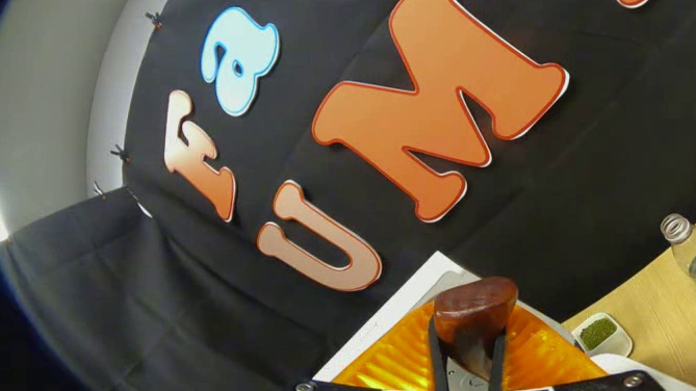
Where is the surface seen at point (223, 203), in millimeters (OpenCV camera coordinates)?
(-327, 32, 823)

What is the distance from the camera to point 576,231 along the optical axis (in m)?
0.479

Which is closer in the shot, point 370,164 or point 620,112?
point 620,112

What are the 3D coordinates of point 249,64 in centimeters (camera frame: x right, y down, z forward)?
(-21.7, -27.7, 60.6)

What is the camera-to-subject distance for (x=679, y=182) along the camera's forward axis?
355 millimetres

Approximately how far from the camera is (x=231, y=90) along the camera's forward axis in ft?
2.143

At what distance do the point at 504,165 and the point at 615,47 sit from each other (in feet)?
0.932

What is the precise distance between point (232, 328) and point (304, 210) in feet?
1.563

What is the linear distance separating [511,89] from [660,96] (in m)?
0.254

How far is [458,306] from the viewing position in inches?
4.24

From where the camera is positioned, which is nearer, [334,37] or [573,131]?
[573,131]

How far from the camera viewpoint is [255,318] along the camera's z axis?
0.894m

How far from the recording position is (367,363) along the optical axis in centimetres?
10.0

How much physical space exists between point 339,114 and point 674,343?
2.223 ft

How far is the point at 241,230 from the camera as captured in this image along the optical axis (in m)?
0.842

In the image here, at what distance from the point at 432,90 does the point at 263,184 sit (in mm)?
428

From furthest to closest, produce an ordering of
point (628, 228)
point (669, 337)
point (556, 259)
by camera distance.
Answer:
1. point (556, 259)
2. point (628, 228)
3. point (669, 337)

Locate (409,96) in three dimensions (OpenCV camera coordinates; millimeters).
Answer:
(90, -173, 486)

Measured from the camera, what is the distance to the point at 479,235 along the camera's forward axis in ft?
1.843

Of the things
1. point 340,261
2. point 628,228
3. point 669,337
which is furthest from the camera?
point 340,261

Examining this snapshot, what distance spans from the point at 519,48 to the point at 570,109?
13.4cm

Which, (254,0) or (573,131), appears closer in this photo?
(573,131)

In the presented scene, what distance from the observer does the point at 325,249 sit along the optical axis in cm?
75.0
